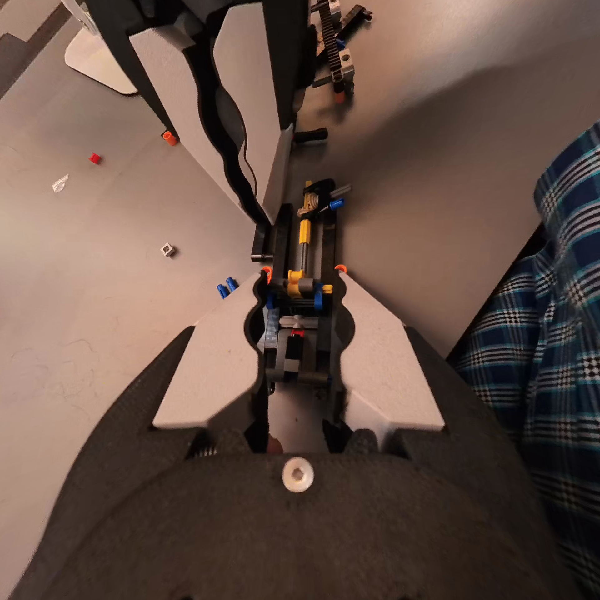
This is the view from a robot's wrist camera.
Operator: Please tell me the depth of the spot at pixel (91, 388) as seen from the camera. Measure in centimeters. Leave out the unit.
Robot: 18.7
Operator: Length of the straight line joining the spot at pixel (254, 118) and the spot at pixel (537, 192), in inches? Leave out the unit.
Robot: 5.4
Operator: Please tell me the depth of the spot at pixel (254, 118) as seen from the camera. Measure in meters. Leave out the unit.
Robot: 0.120
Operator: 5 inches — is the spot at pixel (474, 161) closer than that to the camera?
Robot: No
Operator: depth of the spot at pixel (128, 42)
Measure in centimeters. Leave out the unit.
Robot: 11.0
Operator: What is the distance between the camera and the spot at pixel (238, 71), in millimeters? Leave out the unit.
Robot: 108
